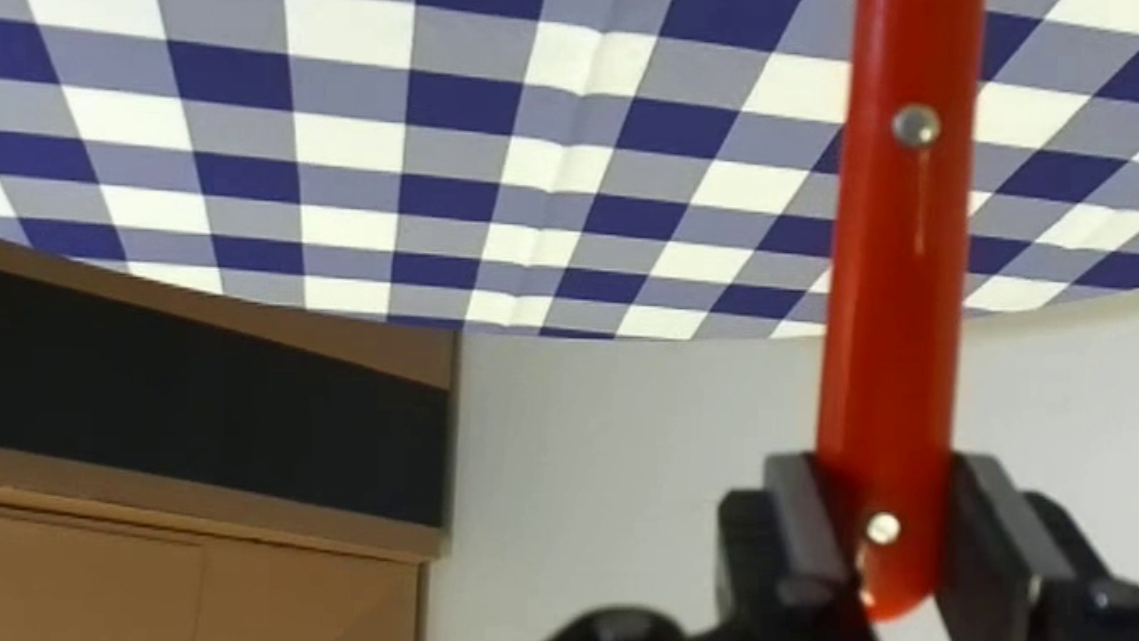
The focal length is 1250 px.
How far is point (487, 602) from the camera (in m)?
1.222
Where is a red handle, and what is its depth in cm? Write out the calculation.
Pixel: (917, 11)
Edge pixels: (832, 273), (962, 283)
Apparent size = √((962 - 832)² + (283 - 273)²) = 130 px
True size ≈ 1.6 cm
Depth = focal length × true size / apparent size = 1250 × 1.6 / 130 = 15.4 cm
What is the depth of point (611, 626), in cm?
11.9
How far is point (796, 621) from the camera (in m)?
0.125
